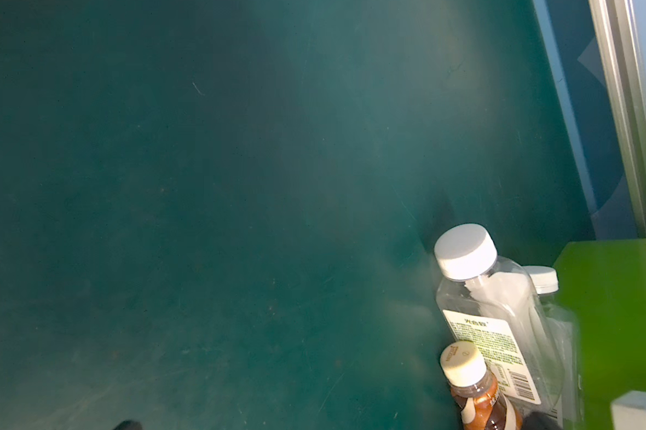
Suppose the image is mirrored so that its top and bottom trade places. Is the white cap at [465, 249] then on the right or left side?
[A] left
[B] right
[B] right
Splitting the image down the middle, would the left piece hold less or more of the orange-brown bottle at [490, 418] than the right piece?
[A] more
[B] less
[B] less
Turning the camera which way, left or right, would fail to move the white cap at [465, 249] toward the centre of the frame?
[A] left
[B] right
[A] left
Pushed sideways the short way to the frame's border, which border does the orange-brown bottle at [490, 418] hit, left or right?
[A] right
[B] left
[A] right
